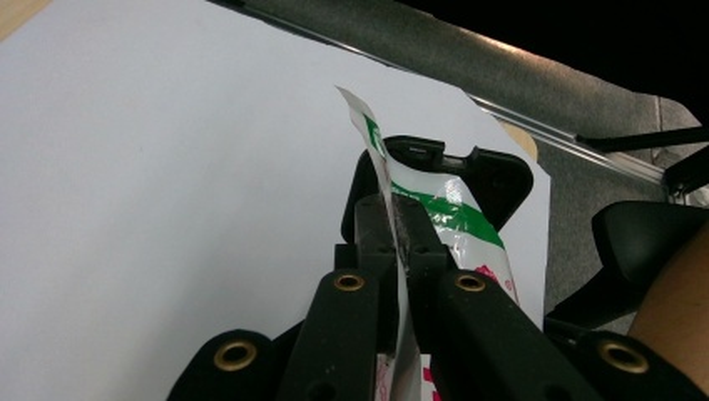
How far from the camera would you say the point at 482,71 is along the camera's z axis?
4.804ft

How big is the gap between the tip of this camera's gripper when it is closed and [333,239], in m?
0.173

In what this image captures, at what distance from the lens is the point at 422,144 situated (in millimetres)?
124

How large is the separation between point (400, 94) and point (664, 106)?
181.0cm

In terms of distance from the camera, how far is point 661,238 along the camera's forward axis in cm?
32.7

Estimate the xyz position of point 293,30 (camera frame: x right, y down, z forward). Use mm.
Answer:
(-227, -648, 1382)

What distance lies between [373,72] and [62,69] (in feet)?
0.919

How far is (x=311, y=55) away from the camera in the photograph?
36.8cm

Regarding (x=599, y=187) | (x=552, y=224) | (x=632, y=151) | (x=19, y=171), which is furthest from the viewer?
(x=632, y=151)

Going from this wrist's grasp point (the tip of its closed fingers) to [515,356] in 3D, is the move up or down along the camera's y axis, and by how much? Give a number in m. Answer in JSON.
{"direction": "down", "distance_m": 0.017}

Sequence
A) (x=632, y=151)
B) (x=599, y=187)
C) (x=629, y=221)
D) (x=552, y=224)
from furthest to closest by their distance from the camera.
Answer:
(x=632, y=151) → (x=599, y=187) → (x=552, y=224) → (x=629, y=221)

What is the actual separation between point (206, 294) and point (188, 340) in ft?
0.099

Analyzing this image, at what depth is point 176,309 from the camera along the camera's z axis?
0.241 metres

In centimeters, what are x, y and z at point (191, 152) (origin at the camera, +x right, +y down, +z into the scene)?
(-13.2, -3.9, 29.6)

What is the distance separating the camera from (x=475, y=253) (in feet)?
0.356

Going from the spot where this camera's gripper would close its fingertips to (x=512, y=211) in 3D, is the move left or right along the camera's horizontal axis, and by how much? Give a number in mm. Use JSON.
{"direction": "right", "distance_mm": 59}

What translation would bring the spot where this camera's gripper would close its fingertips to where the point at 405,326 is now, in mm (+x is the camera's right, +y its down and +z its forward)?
(1, 21, -33)

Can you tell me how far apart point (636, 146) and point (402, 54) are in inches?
35.72

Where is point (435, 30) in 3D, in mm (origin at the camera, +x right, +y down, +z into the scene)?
(350, -715, 1524)

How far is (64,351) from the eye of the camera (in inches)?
8.66

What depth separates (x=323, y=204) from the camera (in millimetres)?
295

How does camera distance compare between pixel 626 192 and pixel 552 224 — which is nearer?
pixel 552 224

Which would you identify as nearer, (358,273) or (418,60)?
(358,273)

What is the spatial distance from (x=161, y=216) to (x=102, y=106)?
119 millimetres

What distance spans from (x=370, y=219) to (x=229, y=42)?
0.328 m

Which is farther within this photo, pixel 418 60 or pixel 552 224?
pixel 418 60

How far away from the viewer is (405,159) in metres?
0.132
